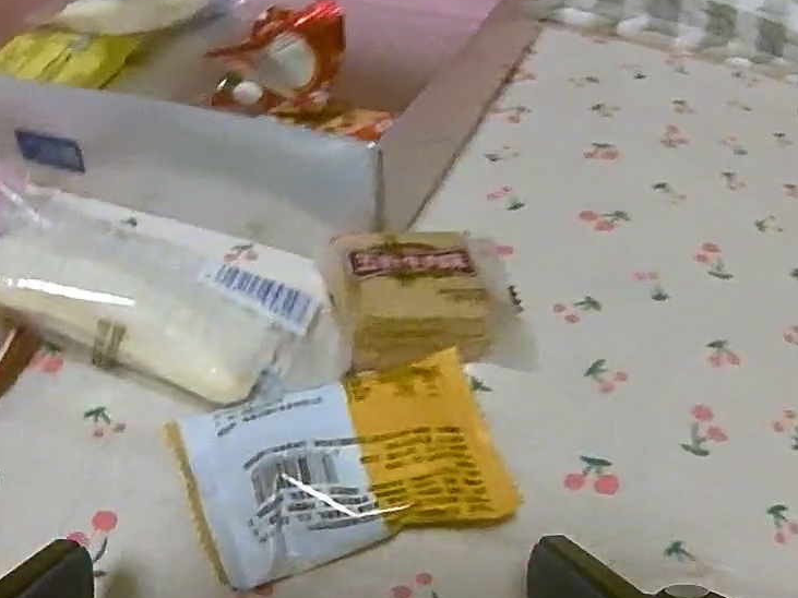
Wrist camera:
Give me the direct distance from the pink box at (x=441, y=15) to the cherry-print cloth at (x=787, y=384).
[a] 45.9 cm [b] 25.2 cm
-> b
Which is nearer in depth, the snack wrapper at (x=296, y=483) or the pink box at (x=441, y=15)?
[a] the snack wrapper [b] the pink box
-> a
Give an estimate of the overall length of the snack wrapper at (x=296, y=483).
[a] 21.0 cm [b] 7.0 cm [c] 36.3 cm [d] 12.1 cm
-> b
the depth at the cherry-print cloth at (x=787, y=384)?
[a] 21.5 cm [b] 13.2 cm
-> a
